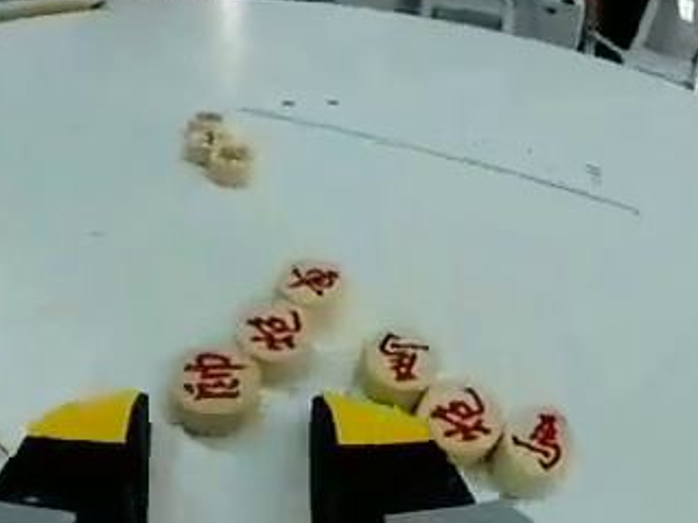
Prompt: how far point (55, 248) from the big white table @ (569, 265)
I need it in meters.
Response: As the crow flies, point (55, 248) to the big white table @ (569, 265) is 0.238 meters.

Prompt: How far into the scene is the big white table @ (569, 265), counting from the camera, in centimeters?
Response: The estimated depth of the big white table @ (569, 265) from the camera is 20.9 centimeters.

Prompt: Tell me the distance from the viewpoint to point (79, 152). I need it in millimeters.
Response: Point (79, 152) sits 240 millimeters from the camera.

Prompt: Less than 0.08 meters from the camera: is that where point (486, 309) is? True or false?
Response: False

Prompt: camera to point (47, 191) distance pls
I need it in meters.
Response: The camera is separated from point (47, 191) by 0.203 meters.

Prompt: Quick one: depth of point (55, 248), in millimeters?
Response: Point (55, 248) has a depth from the camera of 170 millimeters.

